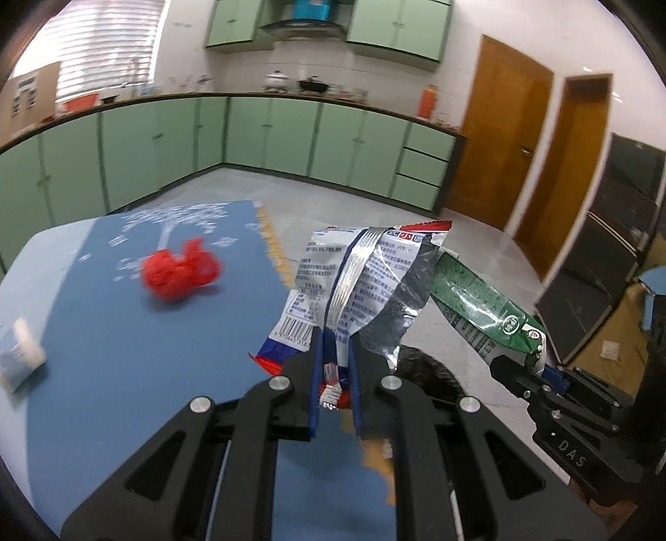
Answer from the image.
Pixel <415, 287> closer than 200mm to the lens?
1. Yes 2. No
1.
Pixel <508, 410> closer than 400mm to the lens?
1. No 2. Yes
1.
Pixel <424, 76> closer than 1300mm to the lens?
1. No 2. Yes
1.
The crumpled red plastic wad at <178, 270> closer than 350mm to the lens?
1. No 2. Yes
2.
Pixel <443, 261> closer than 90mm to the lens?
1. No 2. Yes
1.
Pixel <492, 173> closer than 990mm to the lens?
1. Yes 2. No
2.
